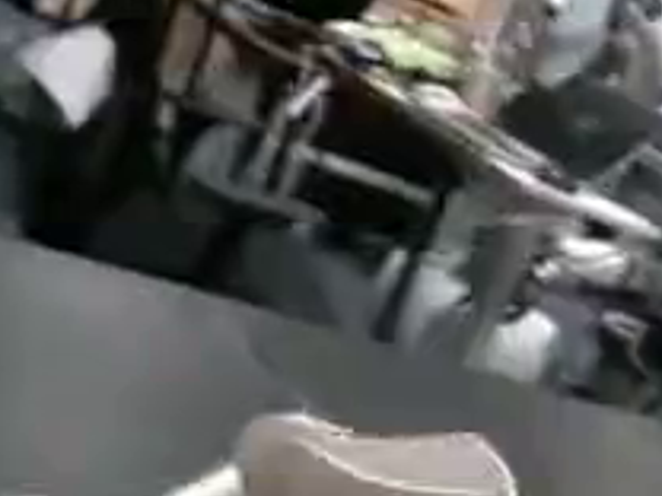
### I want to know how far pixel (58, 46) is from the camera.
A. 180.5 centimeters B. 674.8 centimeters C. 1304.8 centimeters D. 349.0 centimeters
D.

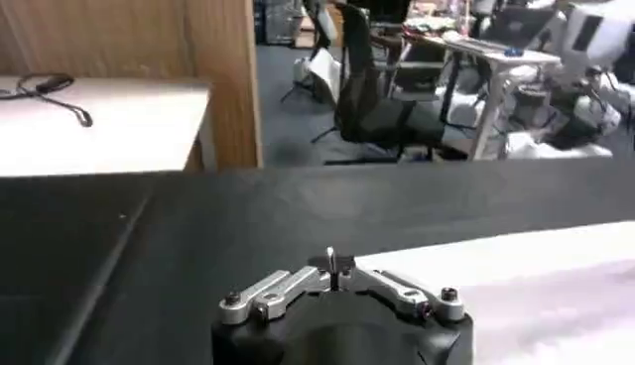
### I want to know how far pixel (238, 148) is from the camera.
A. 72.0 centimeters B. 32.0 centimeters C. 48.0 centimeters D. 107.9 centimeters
D.

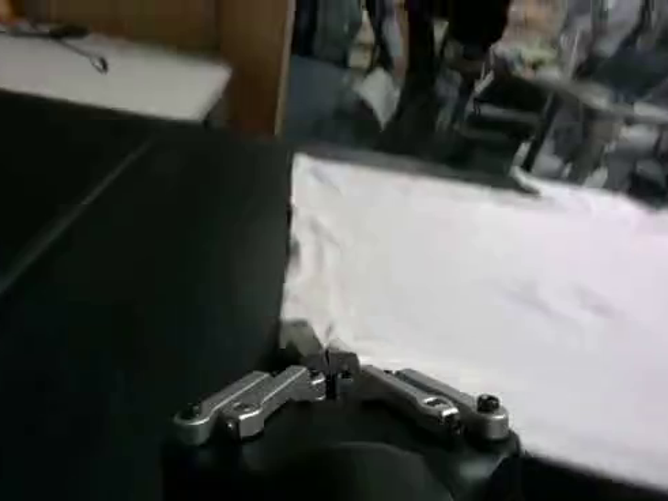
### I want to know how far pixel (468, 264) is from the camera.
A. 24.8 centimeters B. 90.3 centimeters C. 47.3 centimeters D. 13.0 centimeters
C.

